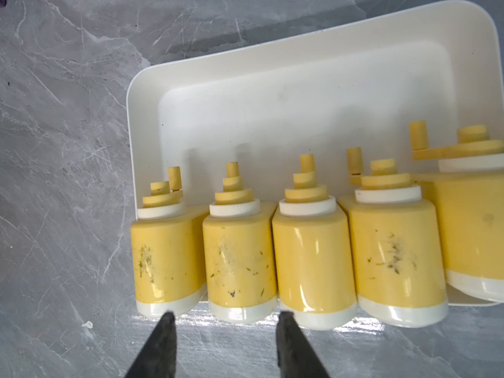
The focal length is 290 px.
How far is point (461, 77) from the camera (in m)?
0.213
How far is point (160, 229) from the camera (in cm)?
19.0
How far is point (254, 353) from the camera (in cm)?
26.0
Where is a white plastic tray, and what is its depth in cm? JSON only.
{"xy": [330, 90], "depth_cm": 24.3}
